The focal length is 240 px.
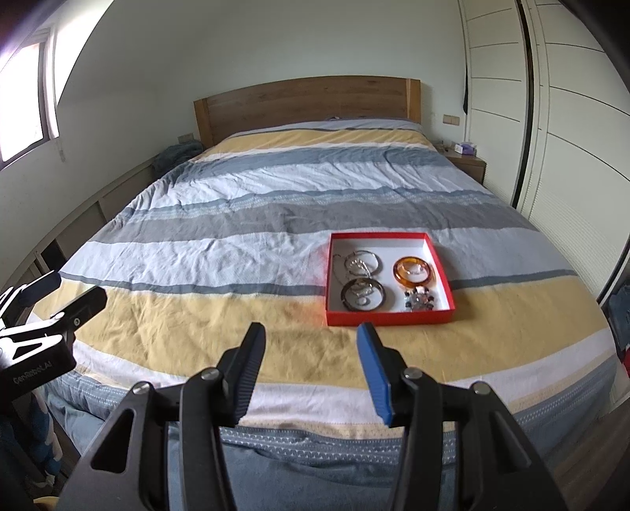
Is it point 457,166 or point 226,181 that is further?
point 457,166

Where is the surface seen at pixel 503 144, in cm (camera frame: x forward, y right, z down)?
(115.5, 137.5, -86.2)

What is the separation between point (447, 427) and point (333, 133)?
1.581 meters

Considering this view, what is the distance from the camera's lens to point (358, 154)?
3.687ft

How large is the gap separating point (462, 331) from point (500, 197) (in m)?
1.660

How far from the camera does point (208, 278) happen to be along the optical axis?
47.4cm

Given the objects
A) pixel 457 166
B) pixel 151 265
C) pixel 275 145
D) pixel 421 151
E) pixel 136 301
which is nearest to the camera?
pixel 136 301

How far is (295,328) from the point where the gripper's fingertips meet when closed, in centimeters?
24.1

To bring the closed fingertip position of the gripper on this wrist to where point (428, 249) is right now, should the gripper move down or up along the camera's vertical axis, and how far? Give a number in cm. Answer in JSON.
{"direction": "up", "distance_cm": 6.8}

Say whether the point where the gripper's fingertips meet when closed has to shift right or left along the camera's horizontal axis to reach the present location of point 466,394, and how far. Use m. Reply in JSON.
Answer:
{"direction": "right", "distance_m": 0.053}

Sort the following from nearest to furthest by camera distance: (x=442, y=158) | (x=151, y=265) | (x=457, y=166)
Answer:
(x=151, y=265) < (x=442, y=158) < (x=457, y=166)

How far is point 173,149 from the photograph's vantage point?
1.710 meters

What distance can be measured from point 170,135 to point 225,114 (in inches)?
24.49

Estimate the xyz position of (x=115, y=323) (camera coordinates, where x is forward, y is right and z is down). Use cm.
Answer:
(37.8, -41.7, 12.6)

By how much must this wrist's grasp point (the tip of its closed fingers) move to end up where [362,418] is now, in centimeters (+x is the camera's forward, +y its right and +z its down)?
(11.0, 5.9, 14.5)

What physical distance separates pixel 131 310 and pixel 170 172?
1114 millimetres

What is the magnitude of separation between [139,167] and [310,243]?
1932mm

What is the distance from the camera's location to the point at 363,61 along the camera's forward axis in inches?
53.53

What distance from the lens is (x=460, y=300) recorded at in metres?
0.369

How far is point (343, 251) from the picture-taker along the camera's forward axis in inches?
19.82

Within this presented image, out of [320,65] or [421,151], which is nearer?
[421,151]

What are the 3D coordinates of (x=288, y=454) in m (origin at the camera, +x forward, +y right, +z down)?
(0.209, -0.026, 0.214)

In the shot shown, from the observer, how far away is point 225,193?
0.854 meters

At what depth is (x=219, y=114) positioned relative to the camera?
164.6 cm

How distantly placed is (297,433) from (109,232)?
988 millimetres

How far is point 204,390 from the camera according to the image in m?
0.066

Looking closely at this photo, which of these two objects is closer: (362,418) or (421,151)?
(362,418)
